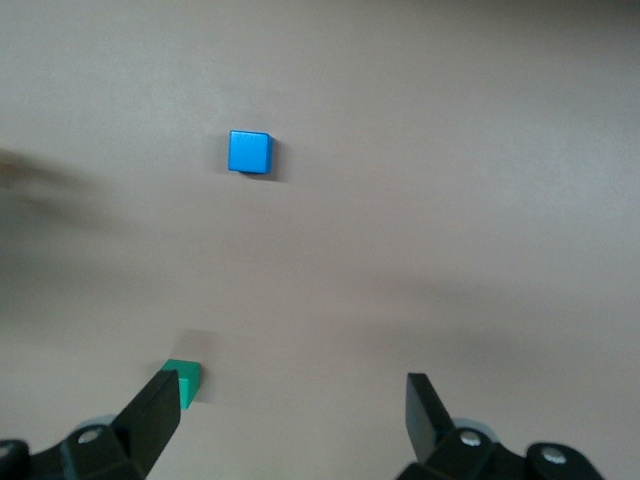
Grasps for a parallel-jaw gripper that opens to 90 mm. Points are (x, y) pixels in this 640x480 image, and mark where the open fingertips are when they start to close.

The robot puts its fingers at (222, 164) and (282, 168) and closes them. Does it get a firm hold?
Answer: Yes

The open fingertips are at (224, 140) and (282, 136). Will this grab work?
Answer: Yes

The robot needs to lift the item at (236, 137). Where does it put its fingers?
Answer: [[226, 151], [279, 154]]

